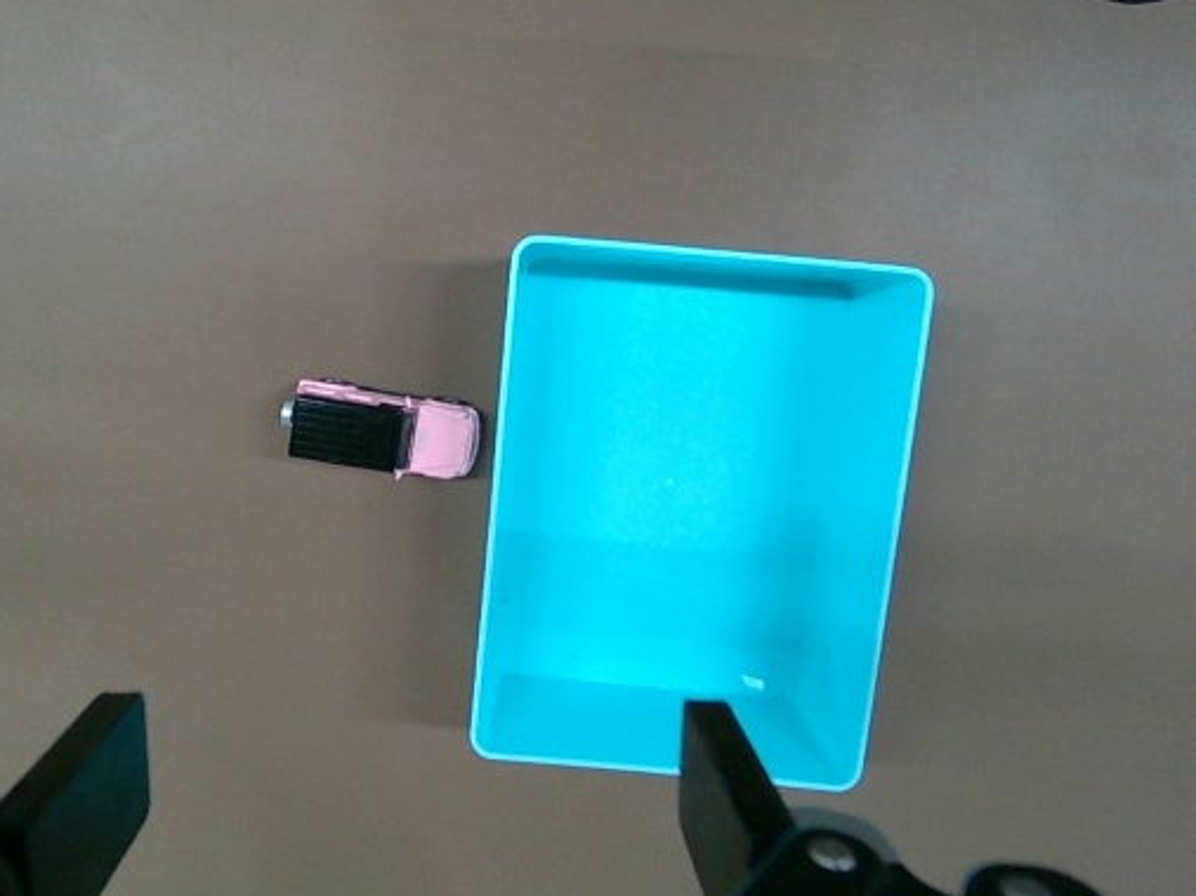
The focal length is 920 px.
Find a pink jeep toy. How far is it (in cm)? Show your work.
Pixel: (343, 423)
Endpoints: (281, 414), (478, 447)
Size in the image = sqrt((478 - 281)**2 + (447 - 414)**2) = 200 px
True size ~ 13.2 cm
Distance = focal length * true size / size in the image = 920 * 13.2 / 200 = 60.7 cm
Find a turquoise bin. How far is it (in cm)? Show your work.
Pixel: (708, 406)
Endpoints: (494, 493), (898, 531)
Size in the image = sqrt((898 - 494)**2 + (531 - 493)**2) = 406 px
True size ~ 25.9 cm
Distance = focal length * true size / size in the image = 920 * 25.9 / 406 = 58.7 cm
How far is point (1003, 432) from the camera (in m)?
0.621
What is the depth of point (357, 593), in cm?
65.3
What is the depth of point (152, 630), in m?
0.662
